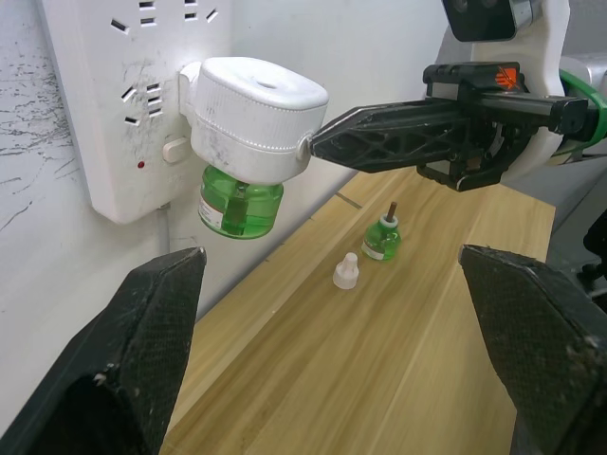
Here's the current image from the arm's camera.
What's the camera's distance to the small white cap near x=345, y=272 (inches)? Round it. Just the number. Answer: 16
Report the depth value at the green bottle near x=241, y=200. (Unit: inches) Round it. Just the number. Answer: 7
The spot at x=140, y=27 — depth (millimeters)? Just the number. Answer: 150
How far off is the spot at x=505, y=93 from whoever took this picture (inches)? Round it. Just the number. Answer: 6
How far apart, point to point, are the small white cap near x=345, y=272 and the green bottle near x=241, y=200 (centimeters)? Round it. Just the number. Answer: 25
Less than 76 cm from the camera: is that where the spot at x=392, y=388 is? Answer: Yes
